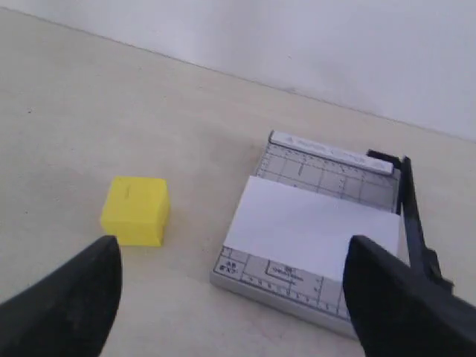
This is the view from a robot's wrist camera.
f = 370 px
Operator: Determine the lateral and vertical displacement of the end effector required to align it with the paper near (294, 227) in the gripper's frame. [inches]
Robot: right: 2.8, down: 5.7
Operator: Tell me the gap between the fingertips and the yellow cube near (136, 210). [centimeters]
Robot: 31.1
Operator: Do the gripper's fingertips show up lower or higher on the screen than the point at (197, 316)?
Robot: higher
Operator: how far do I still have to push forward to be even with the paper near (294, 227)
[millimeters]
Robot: 269
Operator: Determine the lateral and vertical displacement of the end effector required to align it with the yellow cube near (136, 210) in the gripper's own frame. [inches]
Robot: left: 4.3, down: 4.8
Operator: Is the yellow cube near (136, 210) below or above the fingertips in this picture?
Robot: above
